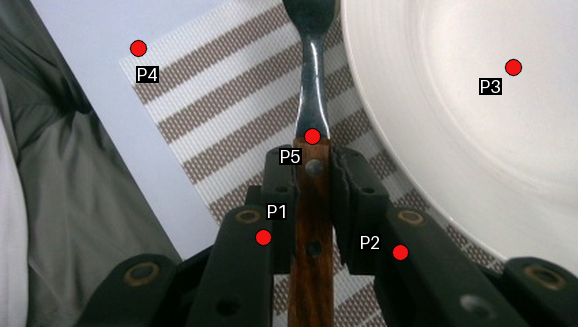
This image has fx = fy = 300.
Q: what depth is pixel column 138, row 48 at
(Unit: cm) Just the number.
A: 14.5
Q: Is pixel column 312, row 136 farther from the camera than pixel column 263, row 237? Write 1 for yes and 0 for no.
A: 1
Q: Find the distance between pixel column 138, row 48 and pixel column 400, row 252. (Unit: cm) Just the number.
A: 14.9
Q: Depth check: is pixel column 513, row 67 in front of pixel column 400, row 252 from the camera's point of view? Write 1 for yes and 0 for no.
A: 0
